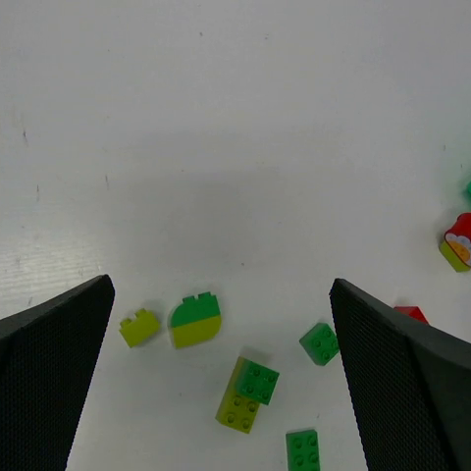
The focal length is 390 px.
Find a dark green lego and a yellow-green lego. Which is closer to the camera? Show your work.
Dark green lego: at (320, 343), depth ≈ 39.7 cm
Yellow-green lego: at (134, 331), depth ≈ 33.8 cm
Compare the depths: 33.8 < 39.7
Closer to the camera: yellow-green lego
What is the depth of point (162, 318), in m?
0.376
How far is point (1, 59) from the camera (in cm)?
37.6
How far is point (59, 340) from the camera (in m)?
0.107
